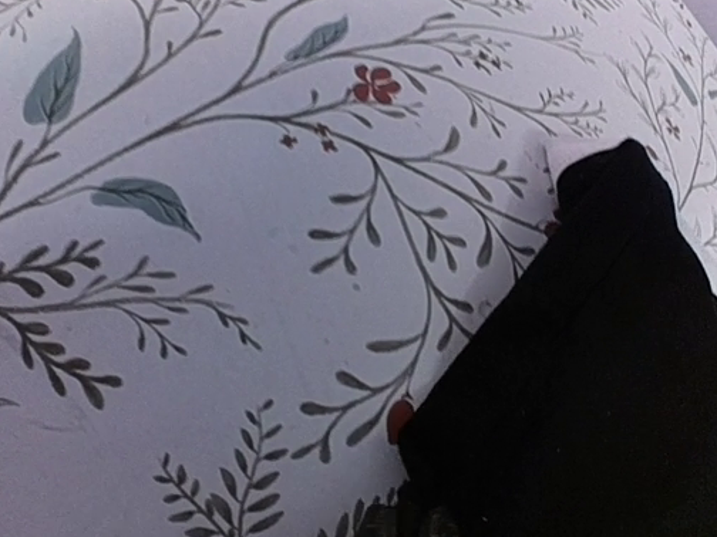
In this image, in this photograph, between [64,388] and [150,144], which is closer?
[64,388]

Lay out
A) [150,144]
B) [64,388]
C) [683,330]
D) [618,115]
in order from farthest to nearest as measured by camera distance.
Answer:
[618,115] → [683,330] → [150,144] → [64,388]

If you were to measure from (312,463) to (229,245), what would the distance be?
5.2 cm

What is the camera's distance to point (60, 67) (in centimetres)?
10.4

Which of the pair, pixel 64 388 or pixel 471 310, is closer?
pixel 64 388

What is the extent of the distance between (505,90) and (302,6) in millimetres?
74

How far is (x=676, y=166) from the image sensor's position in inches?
7.20

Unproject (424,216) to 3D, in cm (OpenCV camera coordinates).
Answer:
(1.8, -1.4, 12.7)

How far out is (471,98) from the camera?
0.483ft

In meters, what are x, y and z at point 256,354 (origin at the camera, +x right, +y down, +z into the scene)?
(-0.022, 0.019, 0.103)

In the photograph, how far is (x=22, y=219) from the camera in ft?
0.301

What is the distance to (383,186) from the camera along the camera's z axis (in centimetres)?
12.6

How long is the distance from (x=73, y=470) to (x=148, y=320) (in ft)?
0.120

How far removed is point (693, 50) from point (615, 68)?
4.69 inches

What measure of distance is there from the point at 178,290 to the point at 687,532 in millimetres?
153

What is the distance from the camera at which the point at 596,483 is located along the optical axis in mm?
108

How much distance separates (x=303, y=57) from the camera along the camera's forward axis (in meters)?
0.129

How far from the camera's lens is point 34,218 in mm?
93

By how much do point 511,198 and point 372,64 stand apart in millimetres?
58

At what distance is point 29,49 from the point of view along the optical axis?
10.2 cm

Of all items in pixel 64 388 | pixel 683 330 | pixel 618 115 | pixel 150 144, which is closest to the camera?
pixel 64 388

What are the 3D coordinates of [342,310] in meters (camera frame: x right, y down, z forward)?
(-0.004, 0.010, 0.112)

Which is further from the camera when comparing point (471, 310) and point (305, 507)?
point (471, 310)
